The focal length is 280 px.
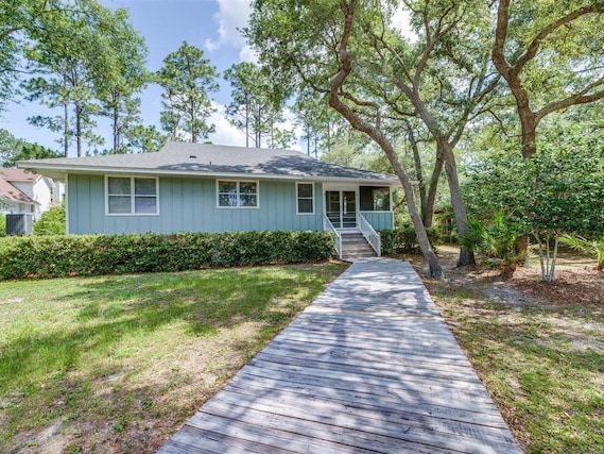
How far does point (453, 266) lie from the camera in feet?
30.1

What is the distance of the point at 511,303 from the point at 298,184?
867cm

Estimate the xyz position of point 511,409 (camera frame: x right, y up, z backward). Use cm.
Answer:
(165, -144, -222)

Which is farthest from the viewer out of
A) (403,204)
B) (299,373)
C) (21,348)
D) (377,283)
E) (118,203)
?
(403,204)

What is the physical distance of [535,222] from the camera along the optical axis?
581cm

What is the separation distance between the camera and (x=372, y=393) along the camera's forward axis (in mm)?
2364

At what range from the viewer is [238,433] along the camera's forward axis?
1.93 meters

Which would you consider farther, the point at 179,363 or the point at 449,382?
the point at 179,363

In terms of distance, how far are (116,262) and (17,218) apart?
26.6ft

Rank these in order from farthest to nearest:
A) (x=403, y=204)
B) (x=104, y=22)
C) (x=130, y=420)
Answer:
(x=403, y=204) > (x=104, y=22) > (x=130, y=420)

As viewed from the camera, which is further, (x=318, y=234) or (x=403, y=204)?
(x=403, y=204)

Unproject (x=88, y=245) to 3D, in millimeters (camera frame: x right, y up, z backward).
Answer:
(-6144, -521, -8186)

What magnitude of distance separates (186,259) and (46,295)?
3.41 meters

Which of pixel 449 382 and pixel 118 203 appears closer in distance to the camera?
pixel 449 382

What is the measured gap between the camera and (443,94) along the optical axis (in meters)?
13.1

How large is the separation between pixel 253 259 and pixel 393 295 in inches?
210

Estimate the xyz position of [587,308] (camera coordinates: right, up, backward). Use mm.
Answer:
(4849, -1388, -4771)

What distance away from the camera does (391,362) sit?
292 centimetres

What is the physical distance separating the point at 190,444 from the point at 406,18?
43.7 ft

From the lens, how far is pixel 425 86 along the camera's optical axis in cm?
1311

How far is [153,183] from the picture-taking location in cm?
1021

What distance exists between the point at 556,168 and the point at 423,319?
14.8 feet

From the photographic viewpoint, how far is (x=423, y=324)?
3974 millimetres
